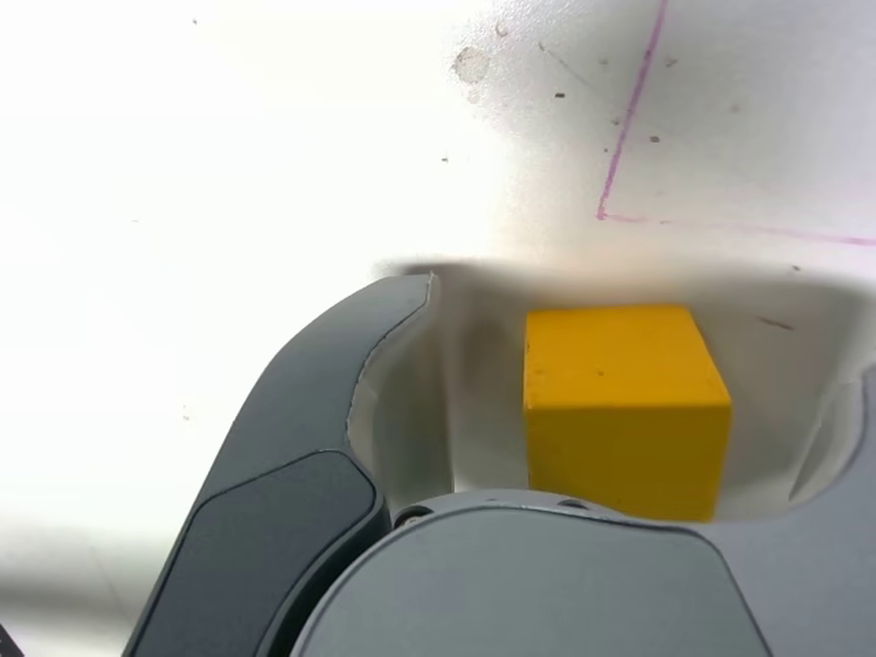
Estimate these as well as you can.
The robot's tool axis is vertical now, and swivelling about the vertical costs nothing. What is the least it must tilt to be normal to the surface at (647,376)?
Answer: About 89 degrees.
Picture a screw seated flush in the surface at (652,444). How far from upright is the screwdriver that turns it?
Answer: About 6 degrees.
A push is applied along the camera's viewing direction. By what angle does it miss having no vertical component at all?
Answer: About 56 degrees.
